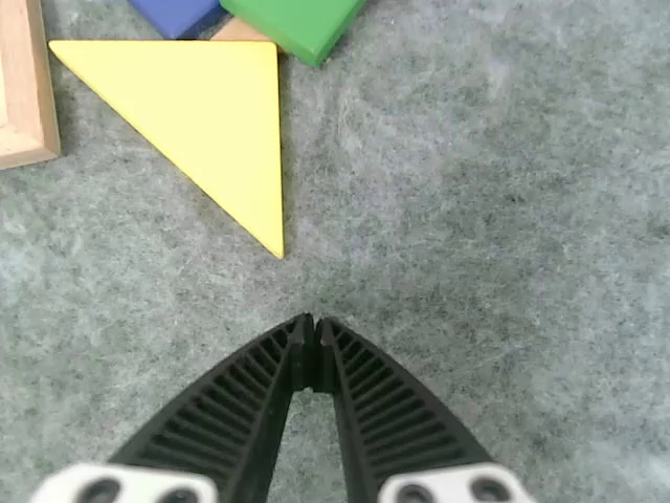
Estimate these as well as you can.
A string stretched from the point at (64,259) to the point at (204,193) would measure 4.5 cm.
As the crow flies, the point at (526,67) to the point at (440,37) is 3.0 cm.
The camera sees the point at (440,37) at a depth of 15.5 cm.
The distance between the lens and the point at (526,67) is 15.5 cm.
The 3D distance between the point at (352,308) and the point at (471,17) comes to 10.3 cm.
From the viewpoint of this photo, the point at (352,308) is 14.2 cm away.
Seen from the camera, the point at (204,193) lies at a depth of 14.5 cm.
